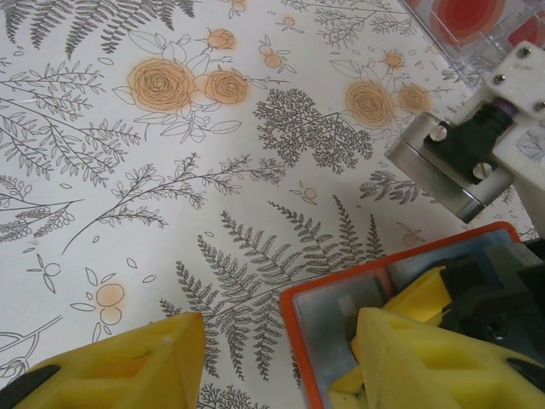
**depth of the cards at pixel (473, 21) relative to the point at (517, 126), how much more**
16 cm

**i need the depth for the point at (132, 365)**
7 cm

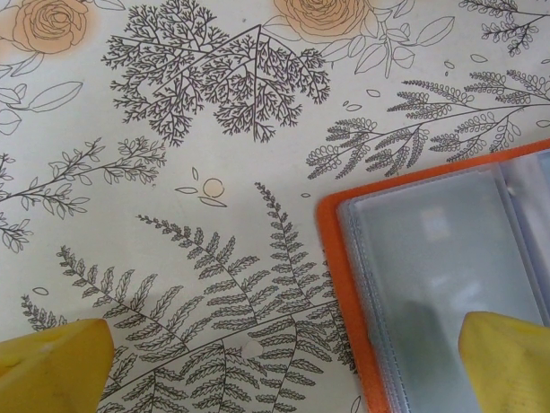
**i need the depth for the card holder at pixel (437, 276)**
12 cm

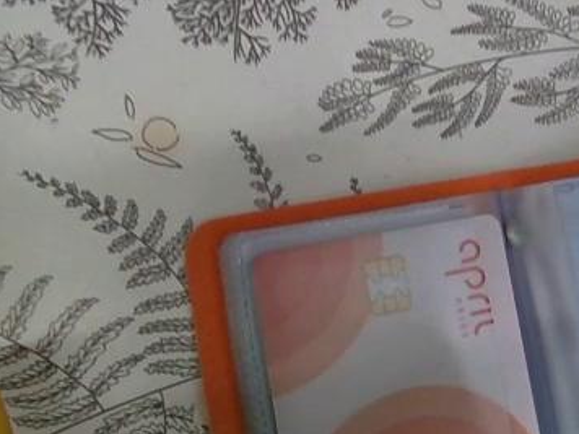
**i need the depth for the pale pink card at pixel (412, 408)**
13 cm

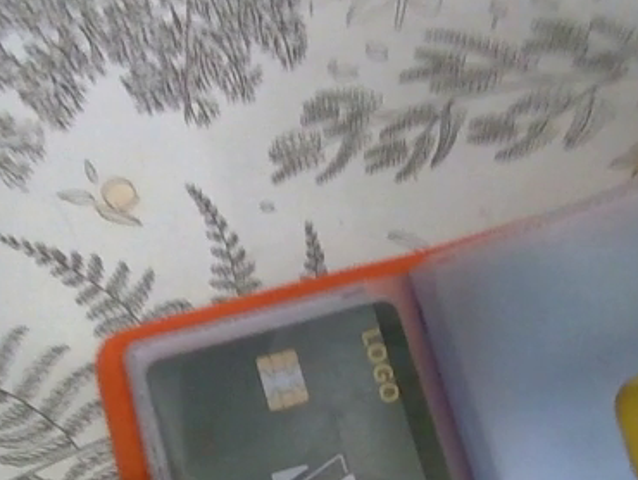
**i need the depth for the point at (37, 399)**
13 cm

